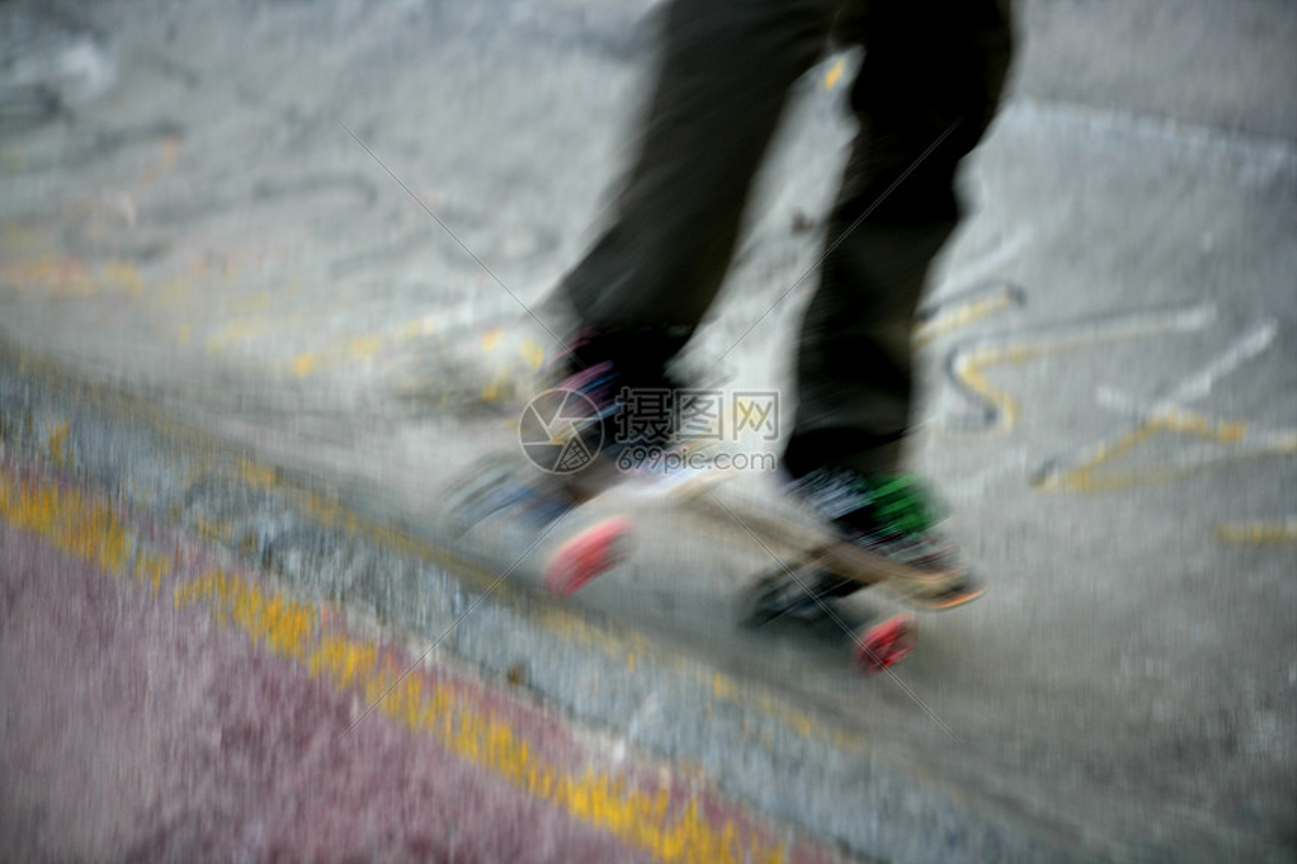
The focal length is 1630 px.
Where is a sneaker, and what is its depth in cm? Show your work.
Location: (879, 516)
Edges: (798, 477), (961, 567)
Size in the image = √((961 - 798)² + (567 - 477)²) = 186 px
Physical size ≈ 24.0 cm
Distance = focal length · physical size / size in the image = 1630 · 24.0 / 186 = 210.3 cm
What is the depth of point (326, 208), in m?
2.918
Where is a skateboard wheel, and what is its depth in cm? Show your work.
Location: (588, 555)
Edges: (546, 587), (631, 523)
Size in the image = √((631 - 546)² + (587 - 523)²) = 106 px
Physical size ≈ 13.7 cm
Distance = focal length · physical size / size in the image = 1630 · 13.7 / 106 = 210.7 cm
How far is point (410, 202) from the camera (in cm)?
295.3
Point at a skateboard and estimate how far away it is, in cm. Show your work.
Location: (727, 523)
Edges: (451, 487), (976, 596)
Size in the image = √((976 - 451)² + (596 - 487)²) = 536 px
Physical size ≈ 70.1 cm
Distance = focal length · physical size / size in the image = 1630 · 70.1 / 536 = 213.2 cm
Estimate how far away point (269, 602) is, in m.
2.012
